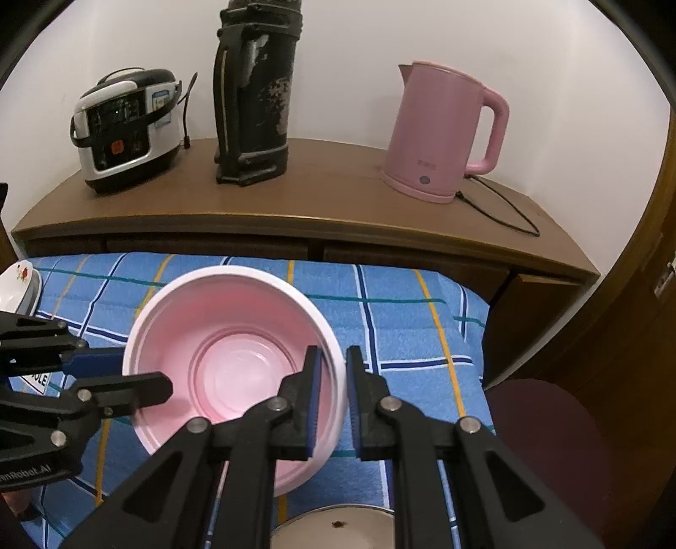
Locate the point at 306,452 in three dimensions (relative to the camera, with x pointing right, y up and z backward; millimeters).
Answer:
(-7, -47, -63)

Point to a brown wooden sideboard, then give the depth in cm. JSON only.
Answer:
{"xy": [330, 202], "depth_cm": 32.9}

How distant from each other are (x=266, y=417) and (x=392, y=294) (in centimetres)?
23.6

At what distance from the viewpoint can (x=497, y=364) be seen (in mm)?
619

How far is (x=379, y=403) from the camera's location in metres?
0.075

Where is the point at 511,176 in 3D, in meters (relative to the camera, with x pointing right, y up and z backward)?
(0.577, 0.357, -0.622)

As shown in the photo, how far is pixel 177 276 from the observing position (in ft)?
0.850

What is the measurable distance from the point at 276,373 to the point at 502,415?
0.403 meters

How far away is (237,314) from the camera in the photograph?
5.84 inches

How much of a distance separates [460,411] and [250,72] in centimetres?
44.5

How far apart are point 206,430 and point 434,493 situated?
0.206ft

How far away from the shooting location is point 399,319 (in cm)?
25.9

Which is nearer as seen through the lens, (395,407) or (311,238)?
(395,407)

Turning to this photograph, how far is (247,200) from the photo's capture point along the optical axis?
1.012ft

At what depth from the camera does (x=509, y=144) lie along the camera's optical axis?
54.7 cm

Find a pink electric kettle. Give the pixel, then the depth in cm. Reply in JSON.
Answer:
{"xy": [444, 131], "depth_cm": 31.1}

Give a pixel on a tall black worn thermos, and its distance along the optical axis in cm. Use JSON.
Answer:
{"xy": [253, 97], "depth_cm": 25.8}

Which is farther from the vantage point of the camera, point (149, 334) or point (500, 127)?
point (500, 127)

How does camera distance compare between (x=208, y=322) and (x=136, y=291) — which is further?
(x=136, y=291)

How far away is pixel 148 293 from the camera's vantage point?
235 millimetres
